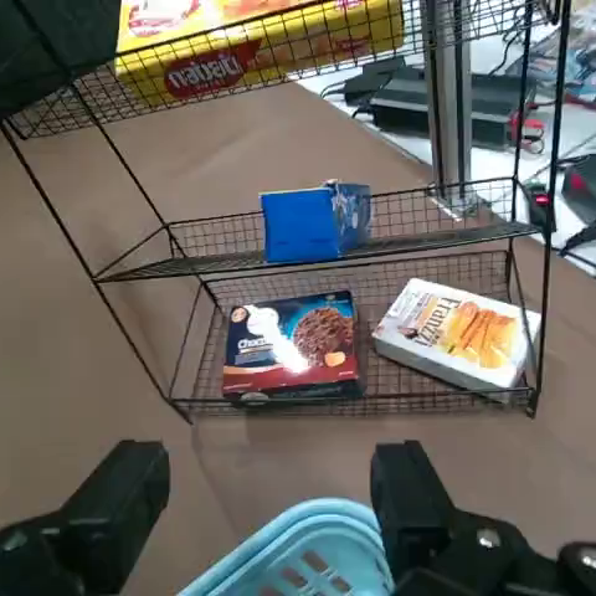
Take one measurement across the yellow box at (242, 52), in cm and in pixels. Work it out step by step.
Real size ~ 17.2 cm
Edge pixels: (118, 52), (378, 52)
Apparent size = 378 - 118 = 260 px
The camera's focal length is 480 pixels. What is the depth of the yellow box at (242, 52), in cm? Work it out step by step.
Distance = focal length * real size / apparent size = 480 * 17.2 / 260 = 31.8 cm
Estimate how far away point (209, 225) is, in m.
0.837
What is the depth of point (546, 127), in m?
0.754
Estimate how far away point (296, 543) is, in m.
0.323
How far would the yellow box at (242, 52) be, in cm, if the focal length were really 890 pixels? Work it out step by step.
Distance = focal length * real size / apparent size = 890 * 17.2 / 260 = 58.9 cm
